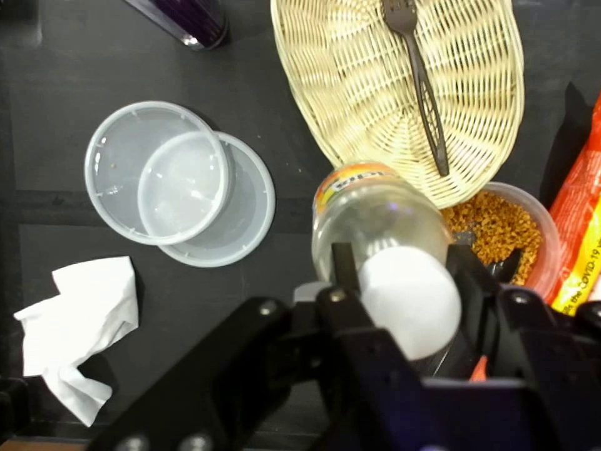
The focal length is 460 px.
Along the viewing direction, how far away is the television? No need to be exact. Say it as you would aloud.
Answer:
Not in view
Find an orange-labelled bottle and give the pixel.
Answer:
column 382, row 219
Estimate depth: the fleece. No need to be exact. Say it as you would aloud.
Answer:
Can't see any fleece
